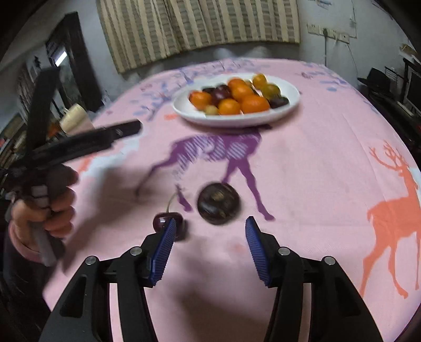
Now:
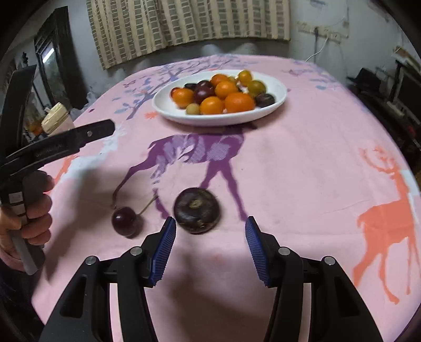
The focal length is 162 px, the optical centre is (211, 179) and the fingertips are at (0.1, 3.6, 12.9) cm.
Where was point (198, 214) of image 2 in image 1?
[220, 205]
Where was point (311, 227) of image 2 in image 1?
[324, 219]
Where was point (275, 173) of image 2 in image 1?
[290, 170]
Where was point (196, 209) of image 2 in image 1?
[218, 202]
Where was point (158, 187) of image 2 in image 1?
[181, 183]
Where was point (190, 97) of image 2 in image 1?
[208, 100]
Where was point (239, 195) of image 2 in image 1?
[257, 189]
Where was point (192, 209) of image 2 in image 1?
[214, 201]
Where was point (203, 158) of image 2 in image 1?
[223, 156]
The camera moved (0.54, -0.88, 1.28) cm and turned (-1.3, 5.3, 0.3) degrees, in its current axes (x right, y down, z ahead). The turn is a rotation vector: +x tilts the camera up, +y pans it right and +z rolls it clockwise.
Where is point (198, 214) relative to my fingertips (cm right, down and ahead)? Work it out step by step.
Match in image 1: (220, 205)
Lens distortion: small
Corrected for the turn = (220, 205) rotated by (1.3, -5.3, -0.3) degrees = (205, 201)
Disparity in y = 201 − 214 = -13 px
Pixels from centre = 201 − 179 = 22 px
Depth = (focal length × move down − pixels from centre × move ahead) / disparity = (162 × (-0.88) − 22 × 1.28) / (-13) = (-142.56 − 28.16) / (-13) = -170.72 / (-13) = 13.1 cm
Right of the camera = (x − centre x) × depth / focal length = (198 − 211) × 13.1 / 162 = -1.1 cm
Down from the camera = (y − centre y) × depth / focal length = (214 − 179) × 13.1 / 162 = 2.8 cm
From the fingertips = (right, down, depth) − fingertips = (-1.1, 2.8, 13.1) − (0.1, 3.6, 12.9) = (-1.2, -0.8, 0.2) cm
Would the fingertips close on that exact spot? yes
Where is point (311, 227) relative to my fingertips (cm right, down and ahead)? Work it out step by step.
Match in image 1: (324, 219)
Lens distortion: noticeable, but triangulation still works here
Corrected for the turn = (324, 219) rotated by (1.3, -5.3, -0.3) degrees = (303, 212)
Disparity in y = 212 − 227 = -15 px
Pixels from centre = 212 − 179 = 33 px
Depth = (focal length × move down − pixels from centre × move ahead) / disparity = (162 × (-0.88) − 33 × 1.28) / (-15) = (-142.56 − 42.24) / (-15) = -184.8 / (-15) = 12.3 cm
Right of the camera ≈ 9.2 cm
Down from the camera ≈ 4.4 cm
From the fingertips = (right, down, depth) − fingertips = (9.2, 4.4, 12.3) − (0.1, 3.6, 12.9) = (9.1, 0.8, -0.6) cm
Would the fingertips close on that exact spot? no
